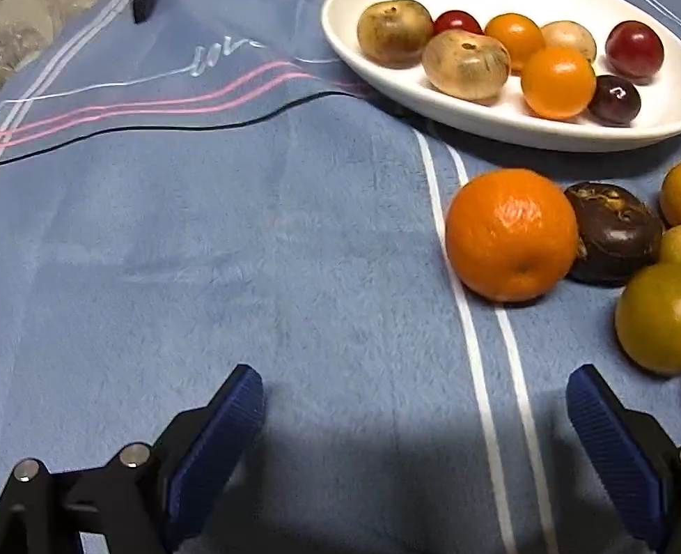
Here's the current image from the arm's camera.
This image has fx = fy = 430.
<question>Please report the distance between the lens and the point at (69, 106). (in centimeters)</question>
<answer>25.0 centimeters</answer>
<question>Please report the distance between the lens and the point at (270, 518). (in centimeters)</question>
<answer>11.2 centimeters</answer>
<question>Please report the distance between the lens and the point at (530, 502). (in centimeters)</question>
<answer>10.7 centimeters</answer>
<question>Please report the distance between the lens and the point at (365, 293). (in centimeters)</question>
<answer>15.3 centimeters</answer>
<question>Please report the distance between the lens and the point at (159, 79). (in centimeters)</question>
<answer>25.8 centimeters</answer>
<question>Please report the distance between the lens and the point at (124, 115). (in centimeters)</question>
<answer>23.3 centimeters</answer>
